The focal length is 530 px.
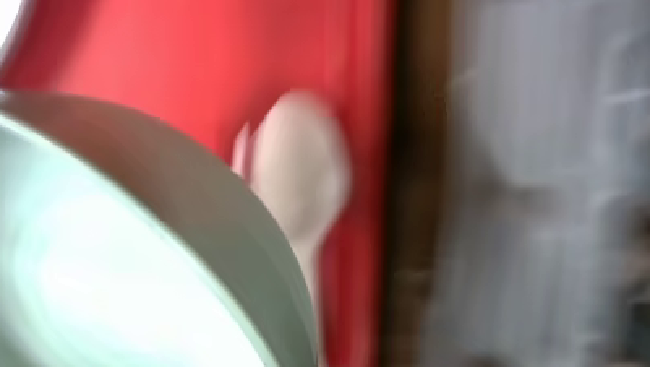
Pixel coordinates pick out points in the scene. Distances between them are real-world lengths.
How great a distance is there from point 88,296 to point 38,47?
0.393 feet

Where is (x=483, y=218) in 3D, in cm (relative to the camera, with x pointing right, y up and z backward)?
(5.9, -1.3, -19.5)

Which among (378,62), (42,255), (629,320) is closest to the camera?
(42,255)

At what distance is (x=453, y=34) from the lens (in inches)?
7.32

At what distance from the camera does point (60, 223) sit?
110 mm

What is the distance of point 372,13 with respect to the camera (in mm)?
173

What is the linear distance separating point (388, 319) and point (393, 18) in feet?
0.371

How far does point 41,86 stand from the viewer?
196 mm

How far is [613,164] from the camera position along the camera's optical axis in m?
0.185

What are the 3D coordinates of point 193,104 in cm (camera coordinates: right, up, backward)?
(-4.9, 2.9, -19.5)

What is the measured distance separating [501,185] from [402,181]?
3.5 cm

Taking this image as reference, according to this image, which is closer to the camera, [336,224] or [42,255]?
[42,255]

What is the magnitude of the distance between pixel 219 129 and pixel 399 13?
77mm

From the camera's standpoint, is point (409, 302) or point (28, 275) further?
point (409, 302)

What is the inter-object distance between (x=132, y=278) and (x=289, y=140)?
81 millimetres

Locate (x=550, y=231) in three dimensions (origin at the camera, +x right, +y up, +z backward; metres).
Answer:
(0.082, -0.018, -0.193)

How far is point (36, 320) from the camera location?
0.388ft

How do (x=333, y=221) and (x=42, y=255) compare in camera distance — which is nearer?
(x=42, y=255)

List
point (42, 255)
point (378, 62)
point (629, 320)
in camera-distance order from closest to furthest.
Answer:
point (42, 255) < point (378, 62) < point (629, 320)

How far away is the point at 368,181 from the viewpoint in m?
0.184

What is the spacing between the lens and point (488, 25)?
0.183 meters

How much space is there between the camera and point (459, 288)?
201 millimetres
